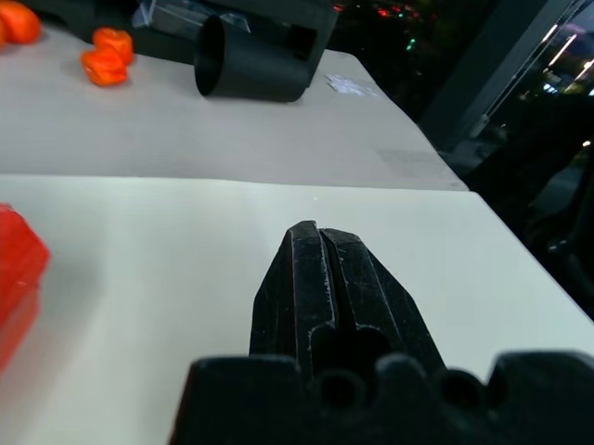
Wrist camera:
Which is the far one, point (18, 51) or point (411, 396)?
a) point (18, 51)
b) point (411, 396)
a)

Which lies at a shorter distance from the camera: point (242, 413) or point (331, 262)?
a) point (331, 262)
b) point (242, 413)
b)

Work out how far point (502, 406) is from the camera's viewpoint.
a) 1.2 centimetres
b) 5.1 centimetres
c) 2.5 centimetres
b)

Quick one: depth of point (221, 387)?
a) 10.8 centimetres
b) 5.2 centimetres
b)

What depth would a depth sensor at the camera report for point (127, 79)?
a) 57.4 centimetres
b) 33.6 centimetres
b)

